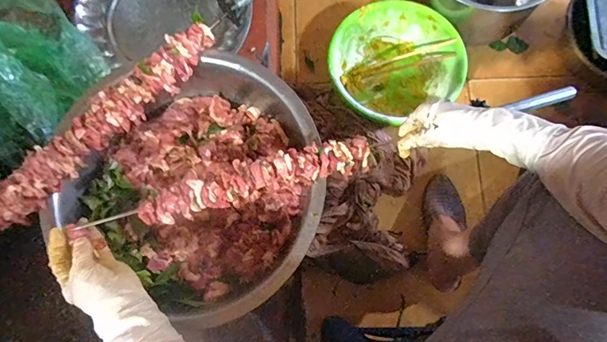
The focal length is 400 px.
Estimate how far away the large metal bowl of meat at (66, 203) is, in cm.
63.3
